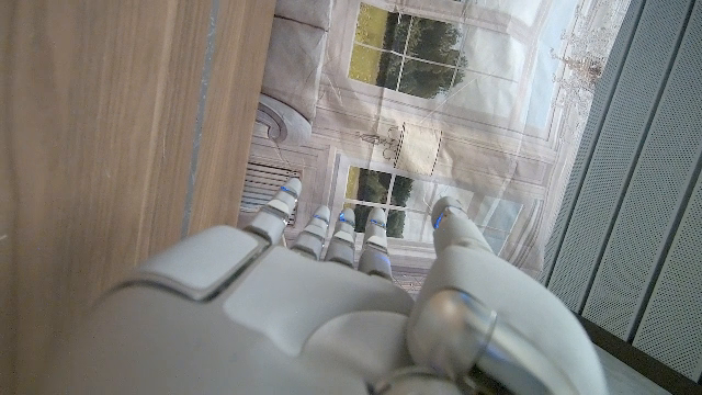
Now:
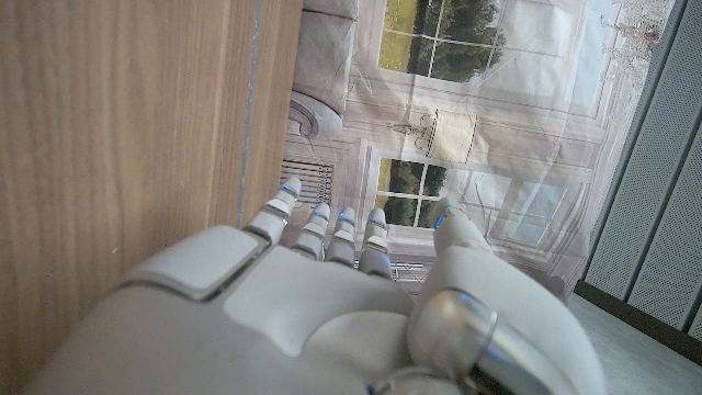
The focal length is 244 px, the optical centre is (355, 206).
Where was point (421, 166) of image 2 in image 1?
[388, 176]
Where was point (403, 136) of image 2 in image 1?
[371, 146]
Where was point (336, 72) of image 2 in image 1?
[306, 79]
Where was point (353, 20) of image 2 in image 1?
[325, 30]
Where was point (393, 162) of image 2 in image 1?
[361, 171]
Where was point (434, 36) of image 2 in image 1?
[403, 53]
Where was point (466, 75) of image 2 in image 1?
[432, 91]
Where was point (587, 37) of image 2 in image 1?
[539, 67]
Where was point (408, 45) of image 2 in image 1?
[378, 59]
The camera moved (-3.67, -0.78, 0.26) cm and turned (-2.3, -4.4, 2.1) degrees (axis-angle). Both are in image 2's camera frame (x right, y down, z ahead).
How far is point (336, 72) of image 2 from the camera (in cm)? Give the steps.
In image 1: (306, 79)
Lens distortion: small, but non-square pixels can throw off triangulation
Depth ≈ 57.4 cm
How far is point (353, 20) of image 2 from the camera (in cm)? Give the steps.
In image 1: (325, 30)
Lens distortion: small, but non-square pixels can throw off triangulation
Depth ≈ 54.8 cm
